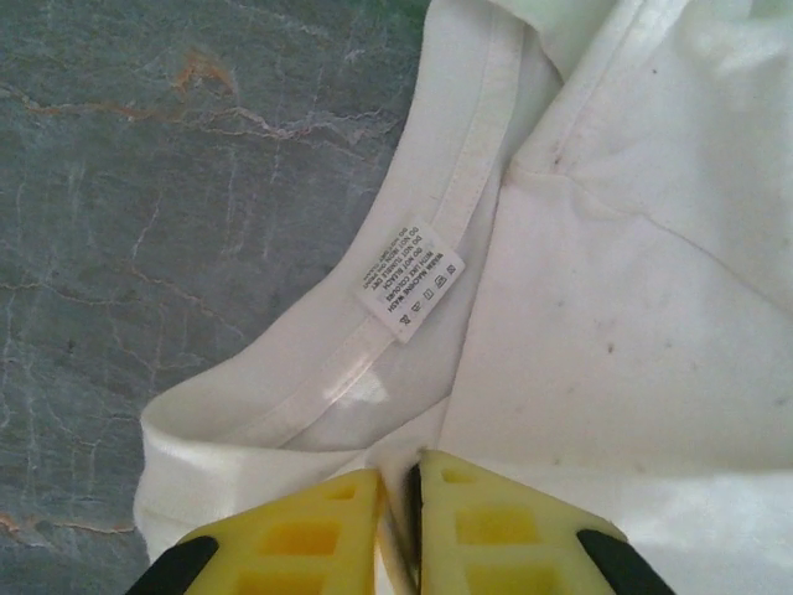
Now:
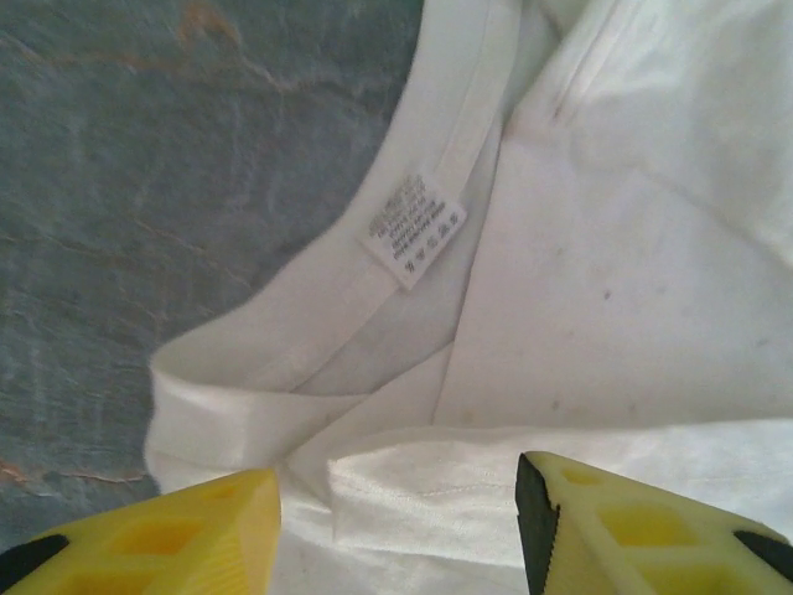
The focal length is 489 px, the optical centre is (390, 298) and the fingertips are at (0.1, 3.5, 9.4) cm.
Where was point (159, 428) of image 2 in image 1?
[147, 485]
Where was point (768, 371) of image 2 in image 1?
[789, 431]
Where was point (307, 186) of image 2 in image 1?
[302, 235]
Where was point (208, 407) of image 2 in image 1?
[198, 463]
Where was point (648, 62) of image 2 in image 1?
[651, 111]
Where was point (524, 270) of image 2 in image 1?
[524, 323]
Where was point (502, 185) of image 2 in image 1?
[501, 235]
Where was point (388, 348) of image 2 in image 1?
[383, 402]
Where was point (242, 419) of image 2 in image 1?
[232, 476]
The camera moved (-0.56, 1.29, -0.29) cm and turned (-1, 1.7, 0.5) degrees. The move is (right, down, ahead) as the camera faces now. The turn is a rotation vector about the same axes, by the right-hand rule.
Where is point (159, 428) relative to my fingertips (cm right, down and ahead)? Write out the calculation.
Same point in image 1: (147, 485)
Lens distortion: small
Corrected for the turn = (147, 485) rotated by (1, -1.7, -0.5) degrees = (132, 480)
Parallax in y = 480 - 428 = 52 px
Pixels from centre = 480 - 298 = 182 px
Depth = (focal length * move down - pixels from centre * move ahead) / parallax = (489 * 1.29 - 182 * (-0.29)) / 52 = (630.81 - (-52.78)) / 52 = 683.59 / 52 = 13.1 cm
Right of the camera = (x - centre x) * depth / focal length = (159 - 390) * 13.1 / 489 = -6.2 cm
Down from the camera = (y - centre y) * depth / focal length = (428 - 298) * 13.1 / 489 = 3.5 cm
From the fingertips = (right, down, depth) - fingertips = (-6.2, 3.5, 13.1) - (0.1, 3.5, 9.4) = (-6.3, 0.0, 3.7) cm
Would the fingertips close on that exact spot? no
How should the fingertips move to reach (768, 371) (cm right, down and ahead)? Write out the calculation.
Same point in image 1: (789, 431)
Lens distortion: small
Corrected for the turn = (789, 431) rotated by (1, -1.7, -0.5) degrees = (765, 416)
Parallax in y = 416 - 371 = 45 px
Pixels from centre = 416 - 298 = 118 px
Depth = (focal length * move down - pixels from centre * move ahead) / parallax = (489 * 1.29 - 118 * (-0.29)) / 45 = (630.81 - (-34.22)) / 45 = 665.03 / 45 = 14.8 cm
Right of the camera: about 11.6 cm
Down from the camera: about 2.2 cm
From the fingertips = (right, down, depth) - fingertips = (11.6, 2.2, 14.8) - (0.1, 3.5, 9.4) = (11.5, -1.3, 5.4) cm
Would the fingertips close on that exact spot? no
